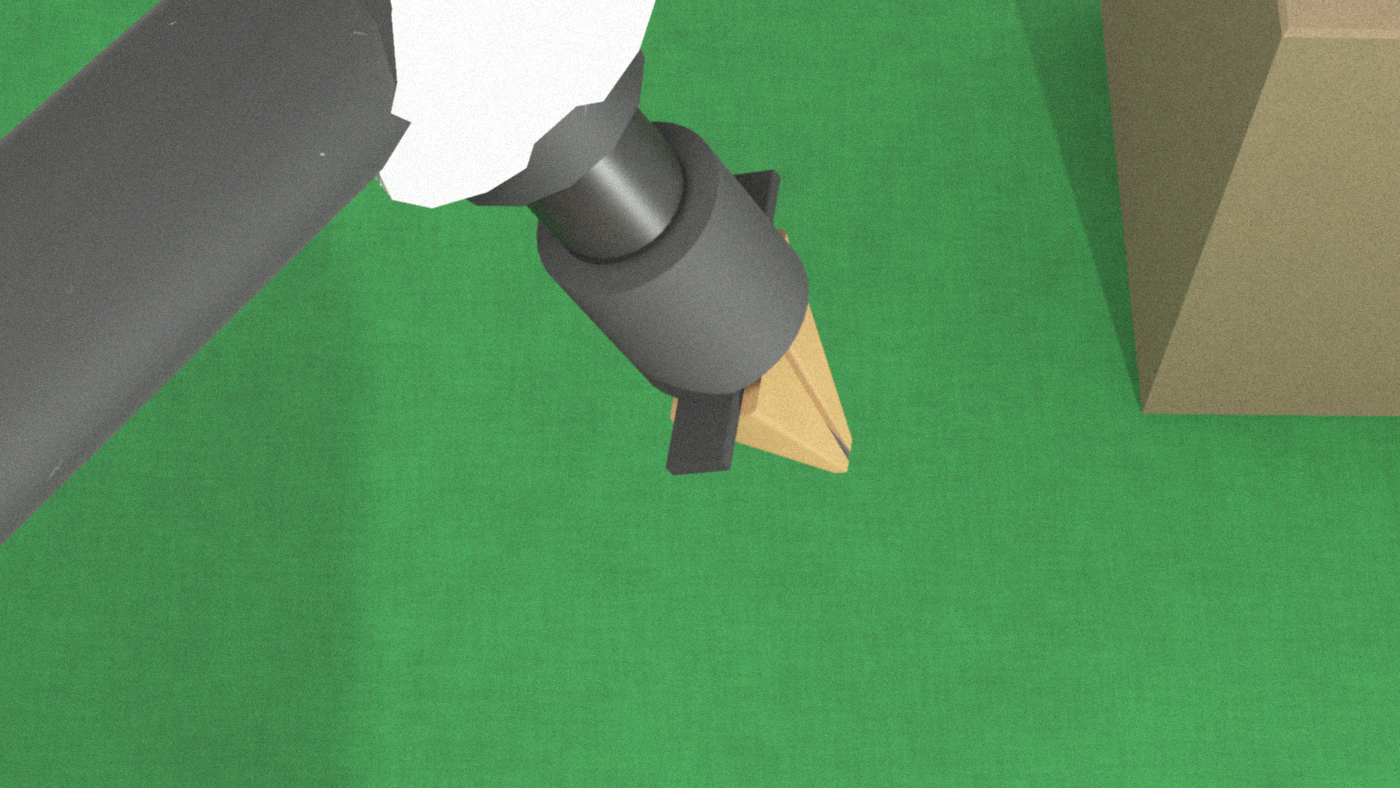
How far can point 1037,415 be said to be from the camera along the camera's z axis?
2443 millimetres

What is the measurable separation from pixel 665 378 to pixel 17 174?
0.920 feet

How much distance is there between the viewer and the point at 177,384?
2.408 meters

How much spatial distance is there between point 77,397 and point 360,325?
1.681 meters

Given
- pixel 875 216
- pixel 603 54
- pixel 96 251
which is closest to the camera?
pixel 96 251

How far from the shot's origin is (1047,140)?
2562 mm

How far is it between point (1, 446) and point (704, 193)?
28.5cm

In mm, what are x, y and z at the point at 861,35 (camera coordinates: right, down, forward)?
(125, -277, 2599)

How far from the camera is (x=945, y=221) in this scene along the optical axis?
8.267ft

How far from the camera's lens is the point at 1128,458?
243.0cm

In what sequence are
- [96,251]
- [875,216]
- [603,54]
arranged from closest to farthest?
[96,251]
[603,54]
[875,216]

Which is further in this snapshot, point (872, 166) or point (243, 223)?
point (872, 166)

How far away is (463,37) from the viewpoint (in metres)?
0.839

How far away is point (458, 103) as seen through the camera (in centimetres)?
86.3

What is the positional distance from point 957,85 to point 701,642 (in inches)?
20.35

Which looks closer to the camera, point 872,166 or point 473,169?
point 473,169

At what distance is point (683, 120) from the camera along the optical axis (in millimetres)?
2549

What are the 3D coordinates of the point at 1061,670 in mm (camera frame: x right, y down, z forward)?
(252, 193, 2343)

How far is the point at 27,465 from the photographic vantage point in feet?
2.483

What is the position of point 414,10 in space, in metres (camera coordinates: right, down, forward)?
(-0.071, -0.096, 0.839)

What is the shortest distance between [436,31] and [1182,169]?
1.535m

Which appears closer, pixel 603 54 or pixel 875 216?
pixel 603 54

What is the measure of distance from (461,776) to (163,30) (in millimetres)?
1496
